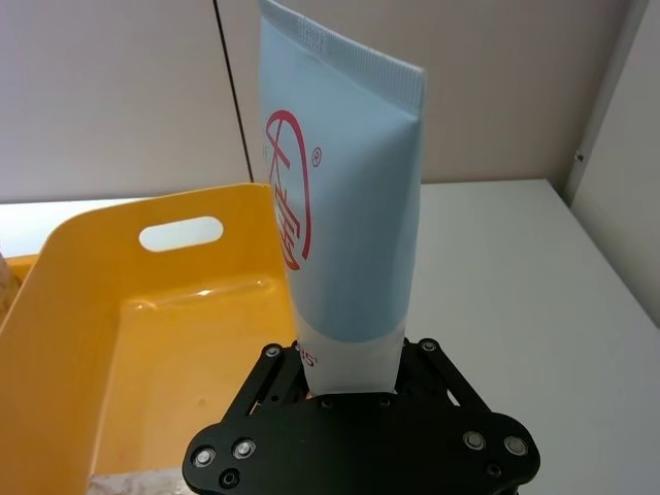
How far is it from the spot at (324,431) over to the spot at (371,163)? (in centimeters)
7.7 cm
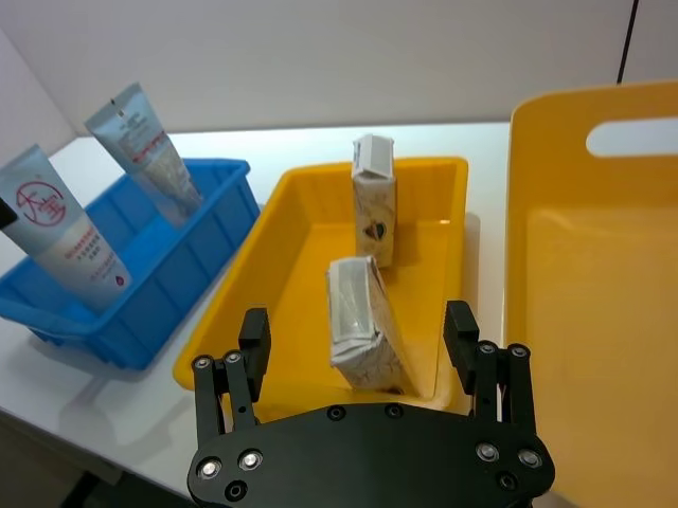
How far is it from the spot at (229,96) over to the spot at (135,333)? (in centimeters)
39.8 cm
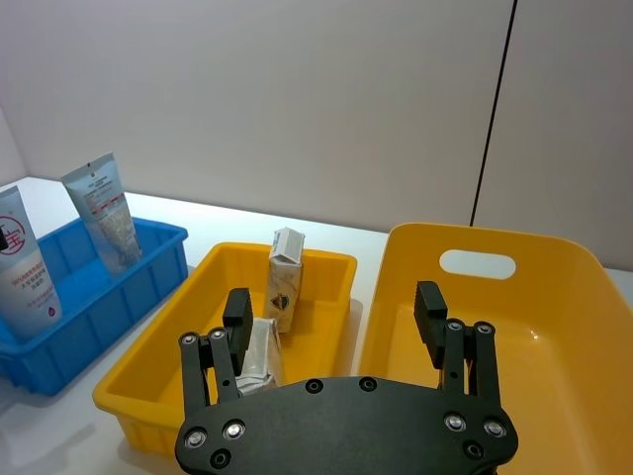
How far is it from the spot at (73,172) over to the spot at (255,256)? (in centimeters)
22.3 cm
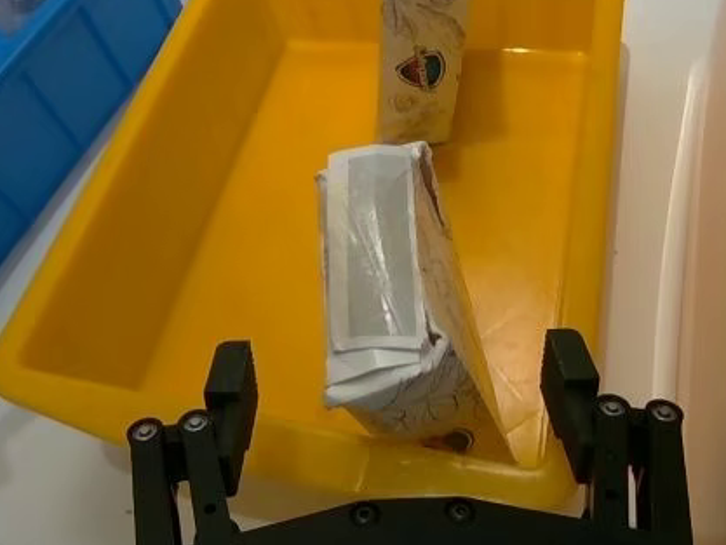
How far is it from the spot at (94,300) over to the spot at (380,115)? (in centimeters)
12.5 cm
